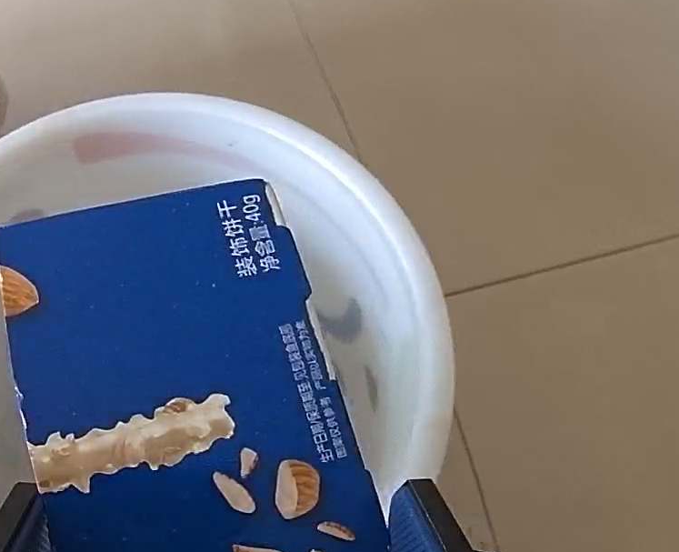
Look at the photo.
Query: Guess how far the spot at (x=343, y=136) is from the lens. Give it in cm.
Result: 60.5 centimetres.
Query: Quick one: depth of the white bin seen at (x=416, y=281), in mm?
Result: 191 millimetres.
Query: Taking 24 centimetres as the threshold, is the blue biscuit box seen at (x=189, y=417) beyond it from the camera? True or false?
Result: False.
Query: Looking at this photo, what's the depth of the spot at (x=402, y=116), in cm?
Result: 62.5 centimetres.
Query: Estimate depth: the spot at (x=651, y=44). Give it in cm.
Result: 73.8 centimetres.
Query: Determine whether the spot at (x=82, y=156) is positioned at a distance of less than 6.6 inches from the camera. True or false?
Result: False.
